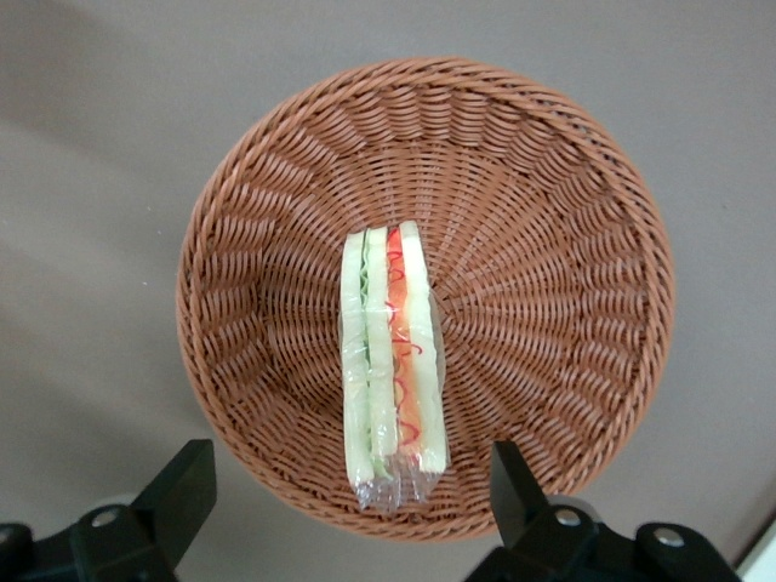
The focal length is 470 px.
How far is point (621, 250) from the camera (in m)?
0.276
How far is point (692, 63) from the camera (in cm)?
30.0
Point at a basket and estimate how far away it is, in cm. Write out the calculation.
Location: (546, 243)
Edges: (200, 398), (649, 196)
Size in pixels = √((649 - 200)² + (398 - 196)²) = 492 px
Actual size ≈ 28.9 cm
Depth = focal length · actual size / size in pixels = 470 · 28.9 / 492 = 27.6 cm
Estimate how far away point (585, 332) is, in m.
0.312
